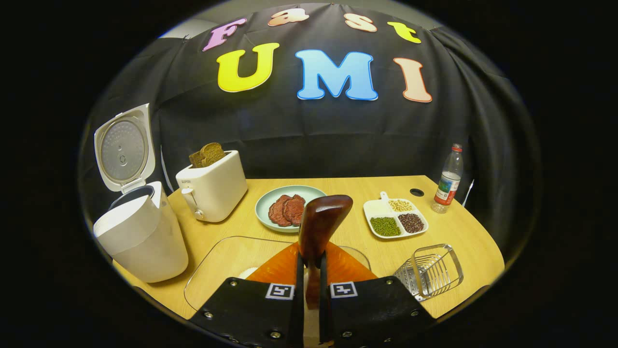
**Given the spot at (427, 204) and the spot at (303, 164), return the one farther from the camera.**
My answer is the spot at (303, 164).

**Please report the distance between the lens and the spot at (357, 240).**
I'd estimate 30 centimeters.

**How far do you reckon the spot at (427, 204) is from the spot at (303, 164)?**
They're about 53 centimeters apart.

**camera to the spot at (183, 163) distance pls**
It's 65 centimeters away.

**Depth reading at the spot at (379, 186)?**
About 52 centimeters from the camera.

